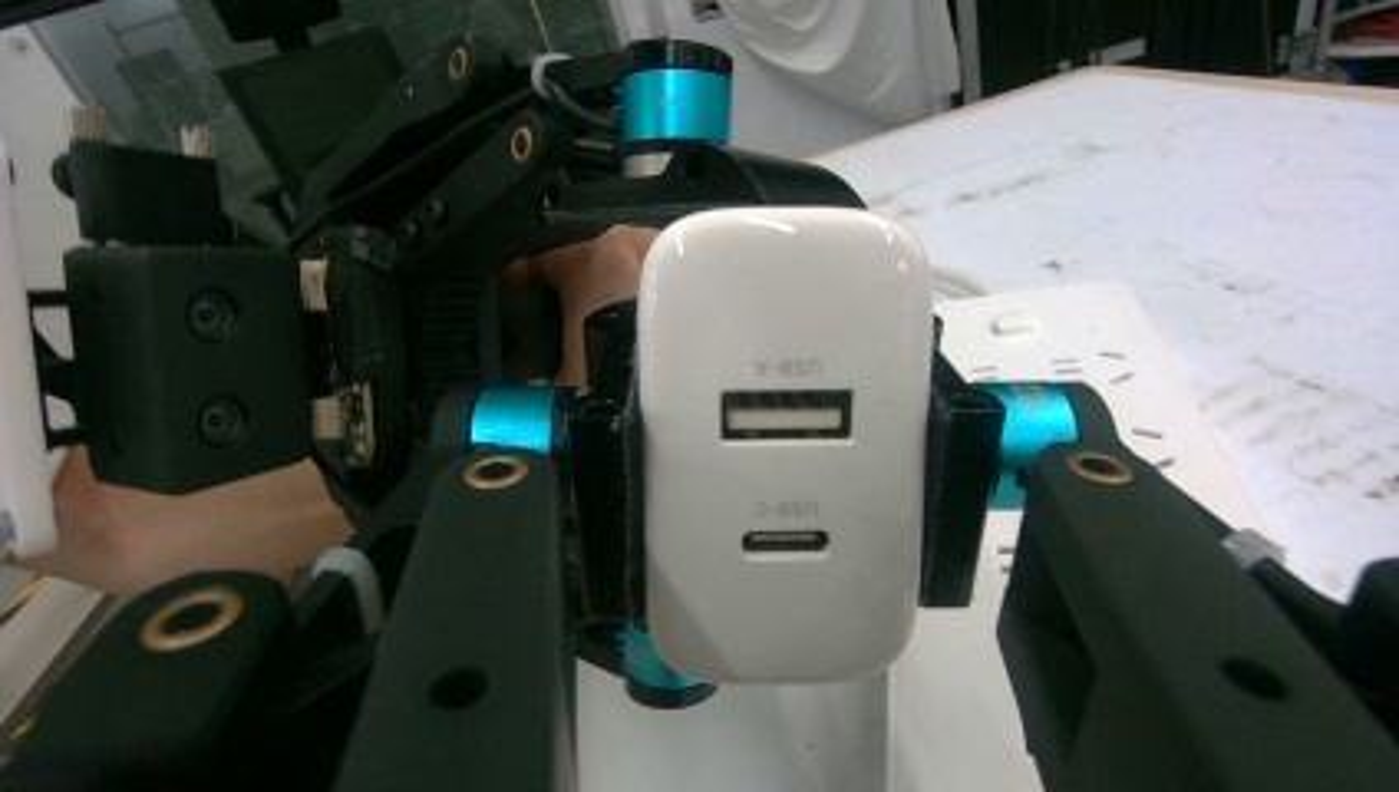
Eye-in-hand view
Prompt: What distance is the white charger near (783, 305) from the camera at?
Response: 85 millimeters

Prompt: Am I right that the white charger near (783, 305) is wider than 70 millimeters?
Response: No

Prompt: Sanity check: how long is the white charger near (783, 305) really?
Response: 58 millimeters

